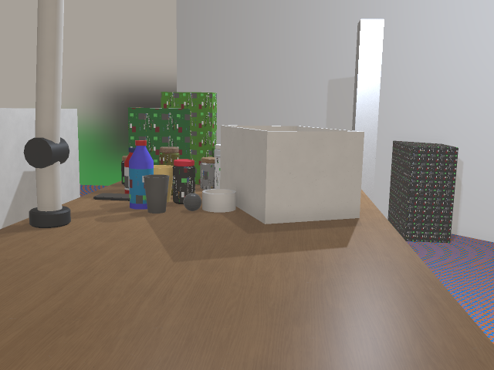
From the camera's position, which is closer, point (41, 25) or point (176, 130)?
point (41, 25)

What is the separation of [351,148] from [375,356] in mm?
724

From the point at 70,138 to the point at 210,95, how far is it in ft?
2.18

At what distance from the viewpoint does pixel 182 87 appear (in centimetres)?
672.4

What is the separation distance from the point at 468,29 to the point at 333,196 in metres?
3.34

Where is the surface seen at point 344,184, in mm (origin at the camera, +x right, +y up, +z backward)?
(244, 1, -1198)

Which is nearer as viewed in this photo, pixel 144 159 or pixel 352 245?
pixel 352 245

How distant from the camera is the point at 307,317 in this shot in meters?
0.63

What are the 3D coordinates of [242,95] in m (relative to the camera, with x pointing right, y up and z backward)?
(-0.052, 1.094, -5.843)

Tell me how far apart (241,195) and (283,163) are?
211mm

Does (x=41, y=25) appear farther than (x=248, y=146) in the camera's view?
No

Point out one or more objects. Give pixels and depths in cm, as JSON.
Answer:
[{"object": "jar", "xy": [183, 179], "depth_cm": 134.0}]

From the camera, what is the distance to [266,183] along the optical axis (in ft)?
3.70

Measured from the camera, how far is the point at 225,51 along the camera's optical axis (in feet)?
19.70

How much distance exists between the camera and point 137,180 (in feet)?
4.16

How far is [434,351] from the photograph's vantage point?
0.55m

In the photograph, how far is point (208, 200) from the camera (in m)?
1.26

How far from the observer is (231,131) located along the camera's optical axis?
1359mm
